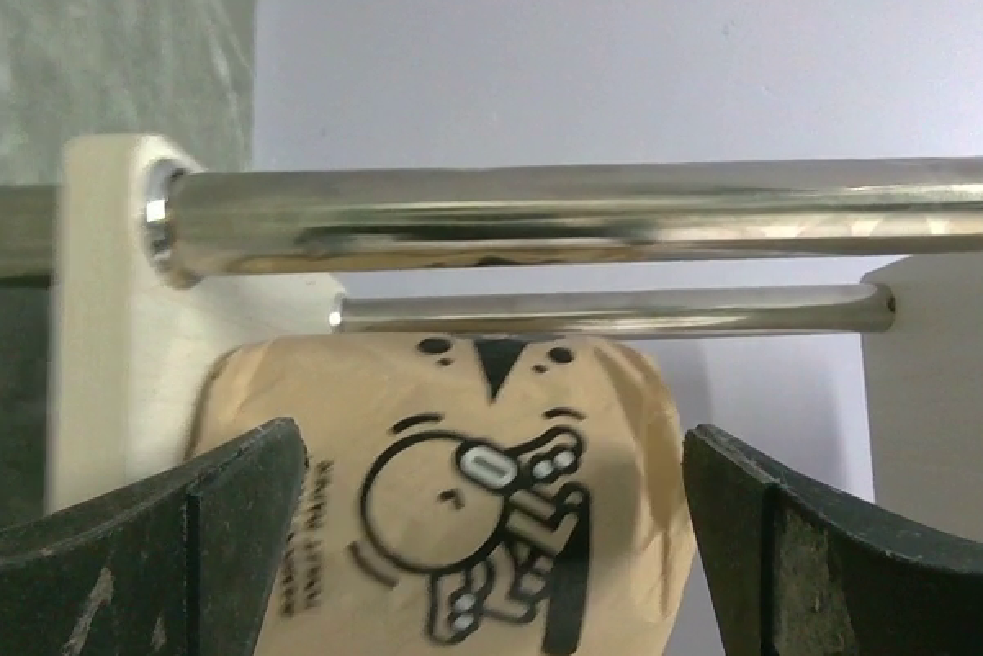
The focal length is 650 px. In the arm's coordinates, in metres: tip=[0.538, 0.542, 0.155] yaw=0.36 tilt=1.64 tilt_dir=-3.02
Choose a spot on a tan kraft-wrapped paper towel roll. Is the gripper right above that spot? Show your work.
Tan kraft-wrapped paper towel roll: pixel (491, 539)
Where the gripper would land: (169, 445)
Error right in the picture ≈ 0.023 m
Error up in the picture ≈ 0.016 m, after correcting for the viewing angle (in raw pixels, the point is below the landing spot)
Picture right, in the arm's axes = (cos(yaw), sin(yaw)) = (cos(0.36), sin(0.36)) = (0.936, 0.352)
Picture up, in the arm's axes = (-sin(yaw), cos(yaw)) = (-0.352, 0.936)
Move = error right × picture right + error up × picture up = 0.023 × (0.936, 0.352) + 0.016 × (-0.352, 0.936) = (0.016, 0.023) m
Target = tip + move = (0.538, 0.542) + (0.016, 0.023) = (0.554, 0.565) m
Distance to move = √(0.016² + 0.023²) = 0.028 m
Lined up (within 0.02 m)? 0.028 ≥ 0.02, so no
